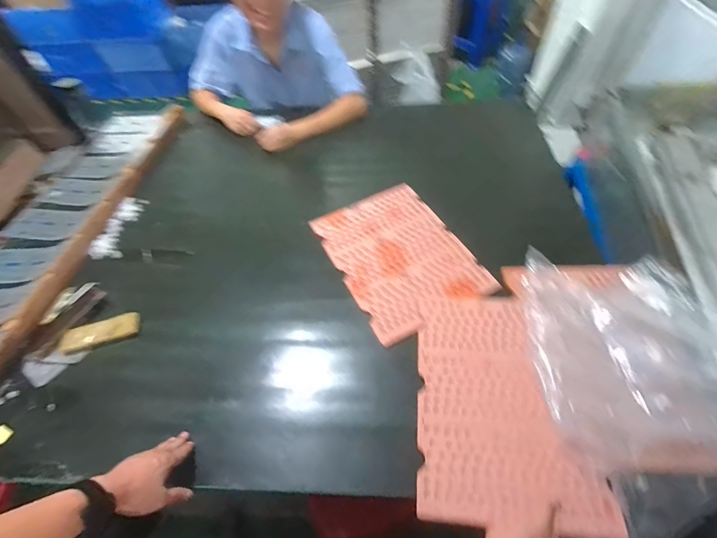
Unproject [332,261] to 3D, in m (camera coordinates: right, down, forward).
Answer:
(-0.059, -0.018, 0.794)

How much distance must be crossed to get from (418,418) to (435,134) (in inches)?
36.44

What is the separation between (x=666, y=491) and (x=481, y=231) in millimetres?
786

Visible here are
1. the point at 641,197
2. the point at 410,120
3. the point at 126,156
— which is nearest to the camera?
the point at 641,197

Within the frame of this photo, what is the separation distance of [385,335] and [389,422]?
163mm

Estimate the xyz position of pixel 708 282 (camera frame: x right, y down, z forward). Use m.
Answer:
(0.772, 0.030, 0.740)

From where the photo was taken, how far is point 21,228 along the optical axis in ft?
2.966

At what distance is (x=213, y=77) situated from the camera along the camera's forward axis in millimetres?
1181

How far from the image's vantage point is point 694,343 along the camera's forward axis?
0.587m

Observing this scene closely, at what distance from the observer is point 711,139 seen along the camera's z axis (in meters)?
0.979

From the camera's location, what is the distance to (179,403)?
633 mm

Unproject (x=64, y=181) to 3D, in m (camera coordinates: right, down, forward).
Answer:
(-0.859, -0.255, 1.016)

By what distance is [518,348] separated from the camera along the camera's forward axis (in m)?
0.640

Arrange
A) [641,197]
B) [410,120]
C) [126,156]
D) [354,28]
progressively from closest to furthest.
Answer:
[641,197] < [126,156] < [410,120] < [354,28]

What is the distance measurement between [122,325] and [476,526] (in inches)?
28.73

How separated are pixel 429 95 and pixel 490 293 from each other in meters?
0.848

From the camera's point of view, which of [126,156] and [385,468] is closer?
[385,468]

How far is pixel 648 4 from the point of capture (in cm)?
130.1

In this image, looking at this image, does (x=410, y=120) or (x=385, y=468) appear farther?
(x=410, y=120)

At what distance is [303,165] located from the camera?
1.069 m

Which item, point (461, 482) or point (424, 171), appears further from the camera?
point (424, 171)

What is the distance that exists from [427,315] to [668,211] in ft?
2.256

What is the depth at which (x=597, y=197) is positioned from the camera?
113.7 cm
